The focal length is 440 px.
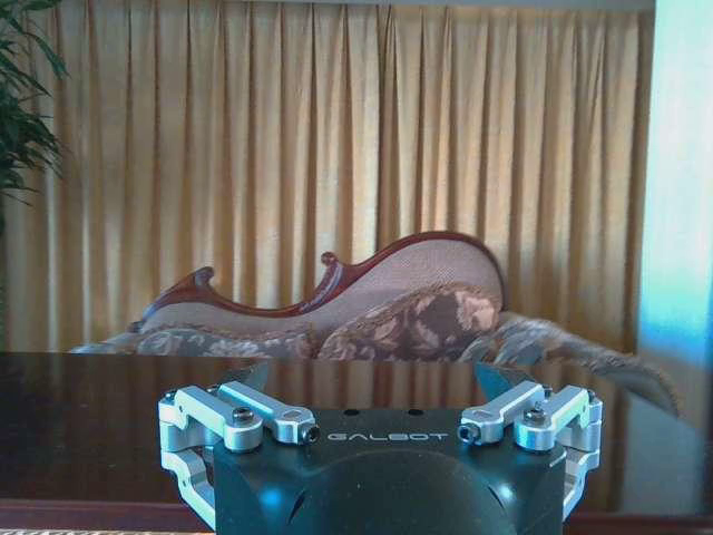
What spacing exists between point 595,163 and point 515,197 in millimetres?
517

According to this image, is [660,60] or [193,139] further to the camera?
[193,139]

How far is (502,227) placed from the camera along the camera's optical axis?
2546 millimetres

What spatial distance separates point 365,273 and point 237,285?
0.900 m

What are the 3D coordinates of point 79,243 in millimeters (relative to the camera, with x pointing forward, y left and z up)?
(2506, 1572, 154)

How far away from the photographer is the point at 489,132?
2.529m

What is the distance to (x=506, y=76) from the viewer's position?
2.508 meters

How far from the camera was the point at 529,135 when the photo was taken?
2.526 metres

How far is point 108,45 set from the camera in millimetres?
2438

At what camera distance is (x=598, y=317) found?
101.66 inches

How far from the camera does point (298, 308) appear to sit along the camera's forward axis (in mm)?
1996

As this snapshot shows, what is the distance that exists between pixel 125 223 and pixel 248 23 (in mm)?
1337

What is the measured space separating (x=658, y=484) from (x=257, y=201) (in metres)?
2.325

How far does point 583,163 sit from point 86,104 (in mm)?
2883

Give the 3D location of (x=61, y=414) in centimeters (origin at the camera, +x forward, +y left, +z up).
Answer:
(53.9, 36.1, -18.0)

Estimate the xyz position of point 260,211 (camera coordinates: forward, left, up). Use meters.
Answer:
(2.506, 0.524, 0.338)

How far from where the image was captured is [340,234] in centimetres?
251.1

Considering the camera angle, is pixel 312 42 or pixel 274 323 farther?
pixel 312 42

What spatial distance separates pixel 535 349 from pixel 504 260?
1.495 m

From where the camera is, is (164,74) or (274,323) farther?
(164,74)

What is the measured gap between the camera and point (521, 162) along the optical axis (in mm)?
2541
